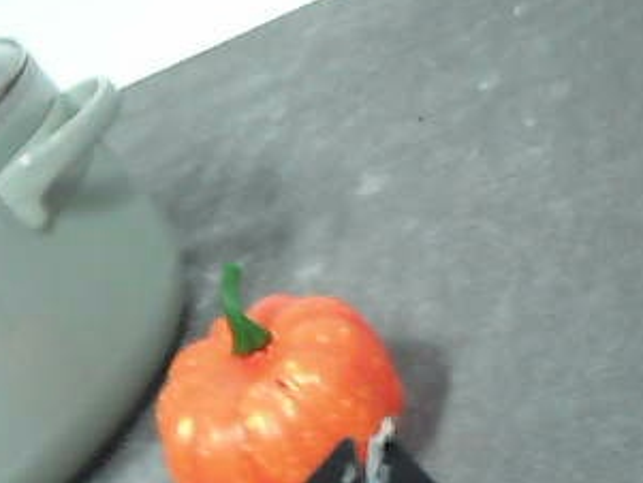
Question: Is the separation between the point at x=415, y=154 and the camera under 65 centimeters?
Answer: yes

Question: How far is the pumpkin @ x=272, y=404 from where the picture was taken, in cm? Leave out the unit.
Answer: 29.3

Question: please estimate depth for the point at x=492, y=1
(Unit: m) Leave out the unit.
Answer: 0.598

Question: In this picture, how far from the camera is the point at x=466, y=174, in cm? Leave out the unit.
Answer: 44.7

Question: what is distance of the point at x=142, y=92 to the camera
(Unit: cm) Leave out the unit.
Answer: 82.7

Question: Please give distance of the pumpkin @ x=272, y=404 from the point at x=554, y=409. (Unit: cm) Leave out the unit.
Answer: 8.9

